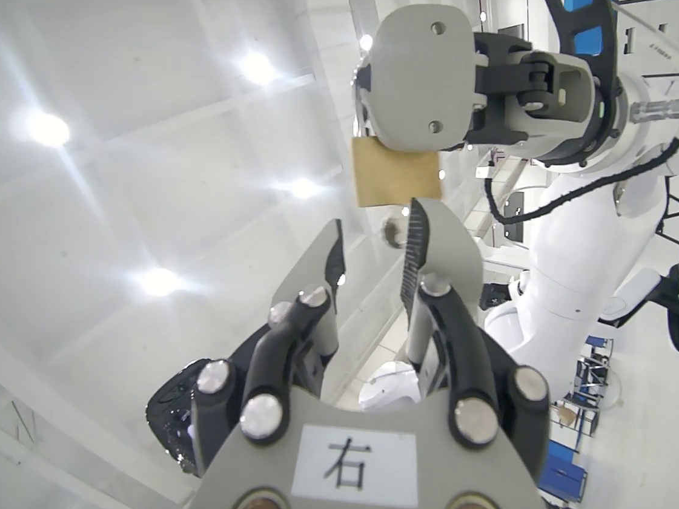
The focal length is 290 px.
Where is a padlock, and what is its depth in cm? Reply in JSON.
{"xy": [395, 179], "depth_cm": 13.4}
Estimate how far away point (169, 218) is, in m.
2.613
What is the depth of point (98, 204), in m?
2.206
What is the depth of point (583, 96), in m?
0.139
